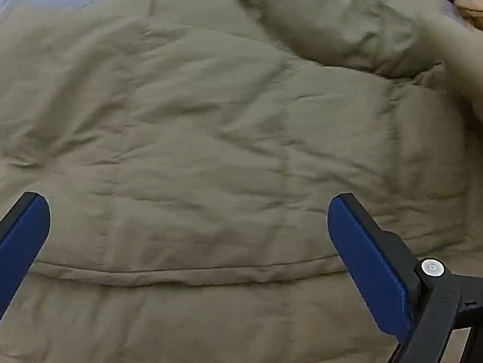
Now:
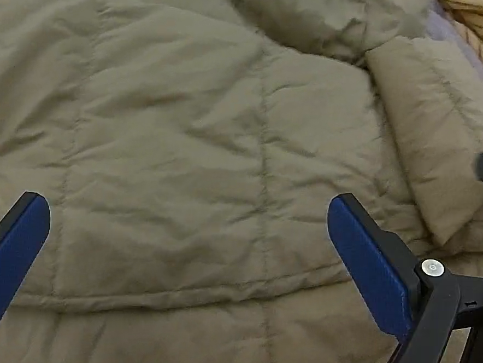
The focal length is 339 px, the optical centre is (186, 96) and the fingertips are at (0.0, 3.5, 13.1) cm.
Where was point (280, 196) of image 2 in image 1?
[297, 190]
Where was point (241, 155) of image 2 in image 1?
[263, 155]
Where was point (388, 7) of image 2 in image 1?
[401, 20]
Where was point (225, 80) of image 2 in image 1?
[250, 93]
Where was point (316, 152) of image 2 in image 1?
[330, 153]
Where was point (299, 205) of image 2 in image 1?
[315, 198]
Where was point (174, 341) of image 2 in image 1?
[204, 314]
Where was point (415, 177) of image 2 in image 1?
[425, 176]
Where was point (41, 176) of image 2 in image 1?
[94, 171]
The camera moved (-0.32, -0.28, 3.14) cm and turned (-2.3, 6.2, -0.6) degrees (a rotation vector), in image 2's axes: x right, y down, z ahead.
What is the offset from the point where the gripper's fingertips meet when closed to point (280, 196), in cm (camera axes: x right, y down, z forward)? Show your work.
In image 1: (297, 190)
Lens distortion: too large to triangulate
Estimated depth ~ 16.4 cm
Right of the camera ~ 4.8 cm
Down from the camera ~ 5.1 cm
Offset = (right, down, depth) - fingertips = (4.8, 5.1, 16.4) - (0.0, 3.5, 13.1) = (4.8, 1.6, 3.3) cm
Would closing now pinch that exact spot? no
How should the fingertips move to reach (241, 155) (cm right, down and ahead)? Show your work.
In image 1: (263, 155)
Lens distortion: too large to triangulate
Estimated depth ~ 16.8 cm
Right of the camera = (x - centre x) * depth / focal length = (241 - 186) * 16.8 / 339 = 2.7 cm
Down from the camera = (y - centre y) * depth / focal length = (155 - 96) * 16.8 / 339 = 2.9 cm
Offset = (right, down, depth) - fingertips = (2.7, 2.9, 16.8) - (0.0, 3.5, 13.1) = (2.7, -0.6, 3.7) cm
Would closing now pinch that exact spot? no
